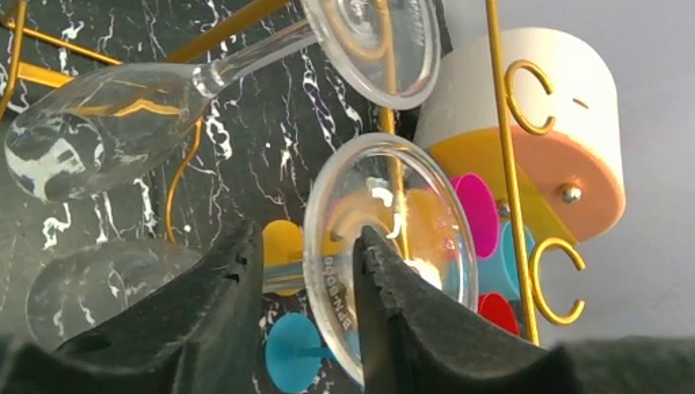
Question: Depth comparison between the point at (473, 75) and the point at (98, 65): which is farther?
Answer: point at (473, 75)

Question: Could you work out the distance between the point at (653, 162) and the point at (380, 389) (mm)? Roughly is fine. Leave out the unit.
Answer: 910

Question: Compute the depth of the point at (622, 272) in camera coordinates. Use mm. Roughly is fine. Leave out the unit.
Answer: 938

Question: The point at (622, 272) from the point at (151, 222), distance (mm)? Roughly is fine. Leave out the unit.
Answer: 748

